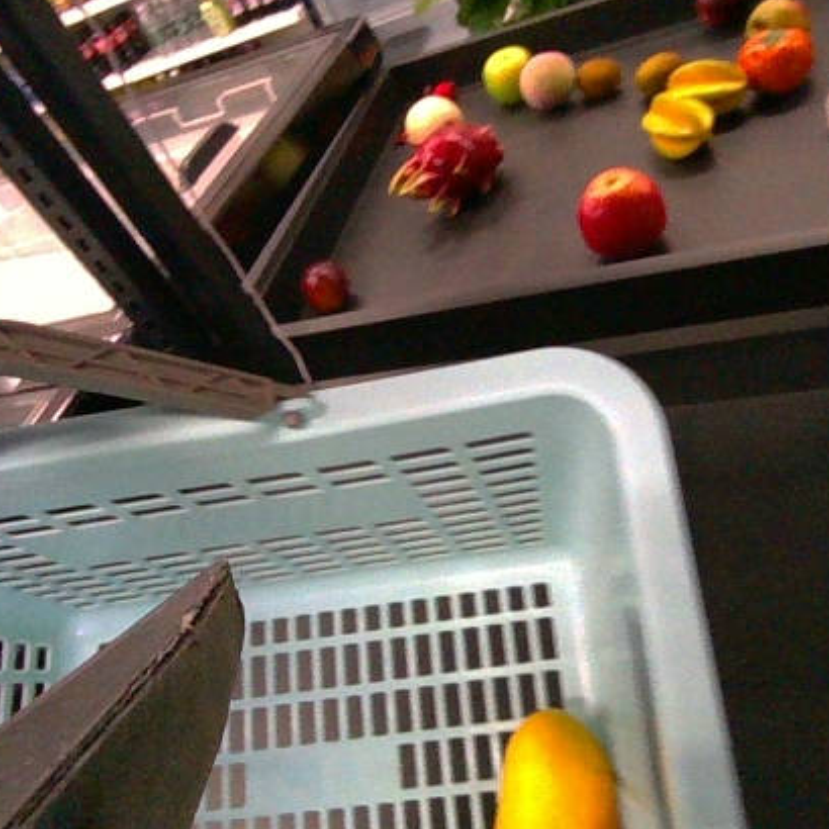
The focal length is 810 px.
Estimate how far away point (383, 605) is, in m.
0.45
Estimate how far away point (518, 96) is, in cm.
124.5
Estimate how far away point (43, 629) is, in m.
0.45
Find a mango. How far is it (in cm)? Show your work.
Pixel: (559, 797)
Endpoints: (498, 792), (619, 792)
Size in pixels = 619 - 498 = 121 px
Actual size: about 5.1 cm
Distance from the camera = focal length * actual size / size in pixels = 810 * 5.1 / 121 = 34.1 cm
